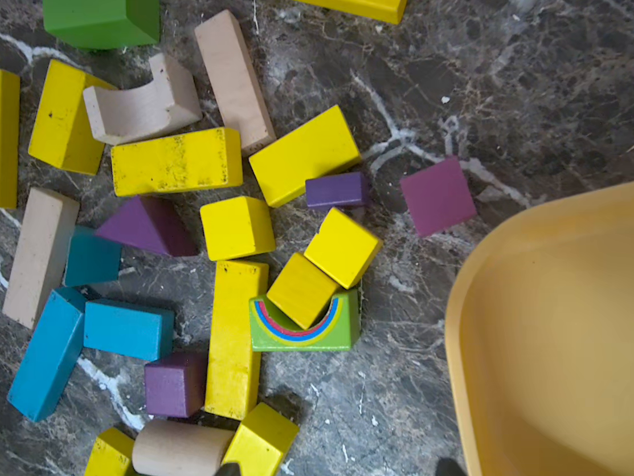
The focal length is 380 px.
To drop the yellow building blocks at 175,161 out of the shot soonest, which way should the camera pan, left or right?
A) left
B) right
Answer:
B)
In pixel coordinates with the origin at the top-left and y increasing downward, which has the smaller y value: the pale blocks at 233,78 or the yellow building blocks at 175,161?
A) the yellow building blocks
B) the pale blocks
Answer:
B)
